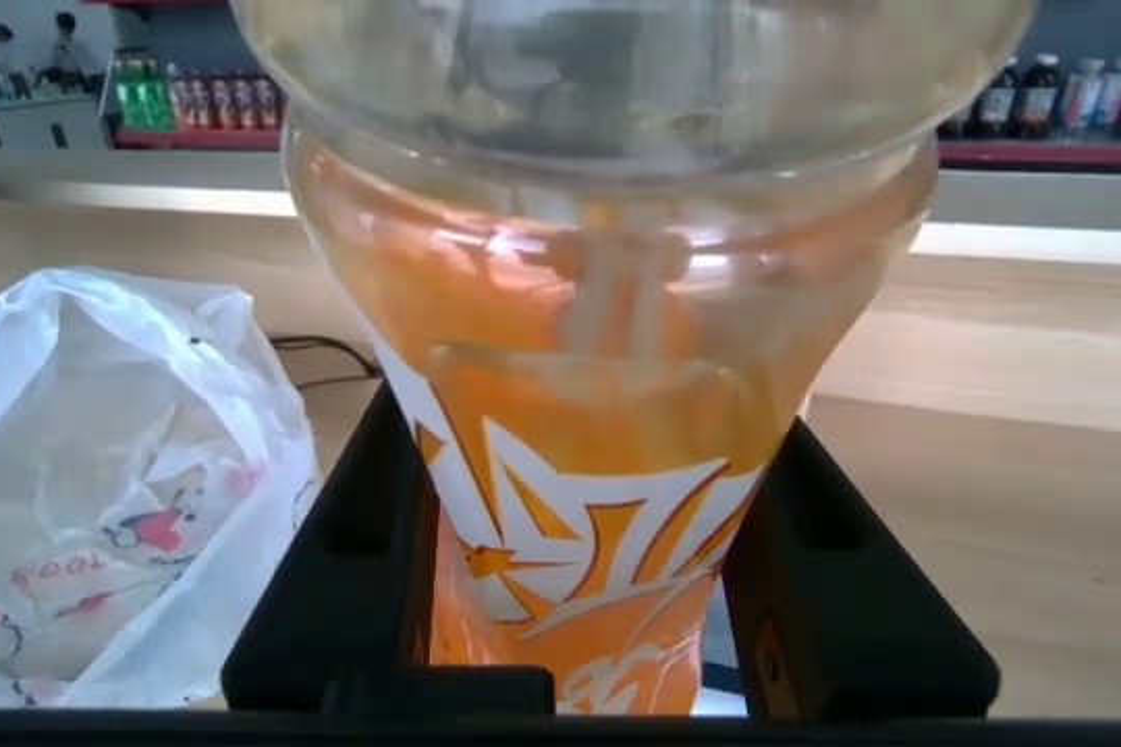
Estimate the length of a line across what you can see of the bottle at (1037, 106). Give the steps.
Actual size: about 17.5 cm
Edges: (1033, 137), (1044, 55)
Size in the image = sqrt((1044 - 1033)^2 + (137 - 55)^2) = 83 px
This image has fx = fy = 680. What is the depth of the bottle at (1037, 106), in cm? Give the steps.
Distance from the camera = focal length * actual size / size in the image = 680 * 17.5 / 83 = 143.4 cm
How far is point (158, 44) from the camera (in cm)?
203.8
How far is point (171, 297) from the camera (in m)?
0.452
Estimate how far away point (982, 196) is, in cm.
42.3
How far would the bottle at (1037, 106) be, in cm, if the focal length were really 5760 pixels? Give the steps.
Distance from the camera = focal length * actual size / size in the image = 5760 * 17.5 / 83 = 1214.5 cm
